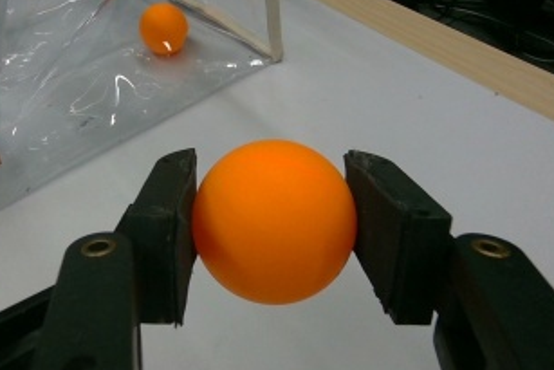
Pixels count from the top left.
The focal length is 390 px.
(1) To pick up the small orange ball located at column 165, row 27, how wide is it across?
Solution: 3.9cm.
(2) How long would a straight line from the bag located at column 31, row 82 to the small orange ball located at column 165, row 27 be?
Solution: 11.5cm.
